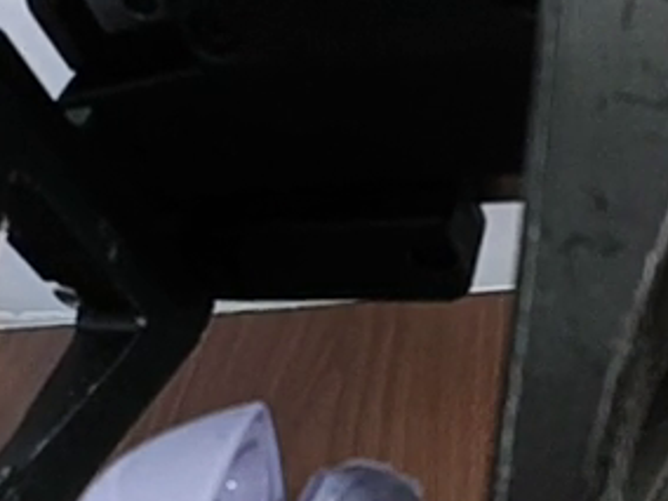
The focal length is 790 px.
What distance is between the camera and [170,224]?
136 millimetres

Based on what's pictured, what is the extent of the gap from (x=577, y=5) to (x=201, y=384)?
60.1 cm

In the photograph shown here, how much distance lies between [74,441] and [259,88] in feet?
0.190

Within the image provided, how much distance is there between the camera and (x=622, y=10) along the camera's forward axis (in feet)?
0.201

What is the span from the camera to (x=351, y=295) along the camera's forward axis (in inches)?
5.24

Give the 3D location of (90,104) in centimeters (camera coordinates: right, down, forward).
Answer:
(-3.9, -2.3, 12.0)

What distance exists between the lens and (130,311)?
127 mm

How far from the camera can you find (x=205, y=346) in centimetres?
68.5

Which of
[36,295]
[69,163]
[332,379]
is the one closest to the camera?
[69,163]

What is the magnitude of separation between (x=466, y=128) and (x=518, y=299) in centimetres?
4.8

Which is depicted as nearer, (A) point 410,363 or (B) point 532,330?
(B) point 532,330

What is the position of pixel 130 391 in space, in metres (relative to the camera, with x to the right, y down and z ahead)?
(-0.033, 0.022, 0.123)

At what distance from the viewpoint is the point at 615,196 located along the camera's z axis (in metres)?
0.057

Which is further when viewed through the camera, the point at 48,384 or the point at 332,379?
the point at 332,379

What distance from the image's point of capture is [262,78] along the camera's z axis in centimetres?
10.3

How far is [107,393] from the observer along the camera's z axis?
0.119 m

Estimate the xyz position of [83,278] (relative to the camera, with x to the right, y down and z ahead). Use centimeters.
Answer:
(-4.0, 0.4, 12.4)

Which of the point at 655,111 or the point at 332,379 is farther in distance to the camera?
the point at 332,379

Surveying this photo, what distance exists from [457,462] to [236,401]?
0.623 ft

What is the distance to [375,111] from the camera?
0.104 m

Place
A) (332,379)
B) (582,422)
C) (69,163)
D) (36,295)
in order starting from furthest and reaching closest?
1. (36,295)
2. (332,379)
3. (69,163)
4. (582,422)

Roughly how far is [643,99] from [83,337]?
100 millimetres

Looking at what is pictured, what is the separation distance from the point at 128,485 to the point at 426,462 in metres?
0.458
